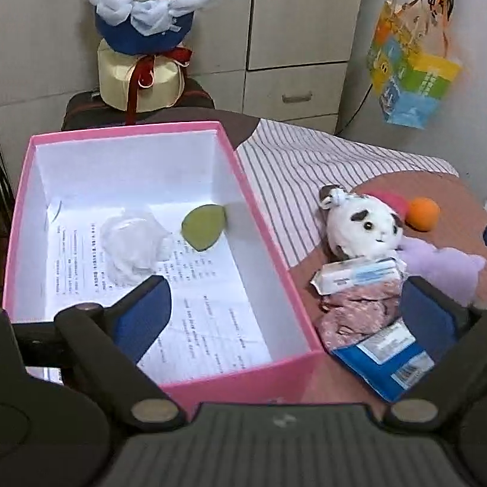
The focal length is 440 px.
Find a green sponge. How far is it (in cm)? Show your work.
Position in the image: (204, 227)
Opposite edges: (187, 242), (223, 206)
Size in the image = √((223 − 187)² + (242 − 206)²) = 51 px
Physical size ≈ 5.4 cm
Distance = focal length × physical size ÷ size in the image = 440 × 5.4 ÷ 51 = 46.6 cm
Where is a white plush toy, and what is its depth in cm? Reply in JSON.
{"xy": [362, 225], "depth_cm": 43.6}
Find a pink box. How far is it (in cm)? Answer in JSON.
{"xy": [282, 282], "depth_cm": 31.6}
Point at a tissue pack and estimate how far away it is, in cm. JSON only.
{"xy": [356, 273], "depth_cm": 40.1}
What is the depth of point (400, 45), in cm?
94.9
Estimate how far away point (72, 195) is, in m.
0.452
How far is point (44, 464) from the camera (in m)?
0.042
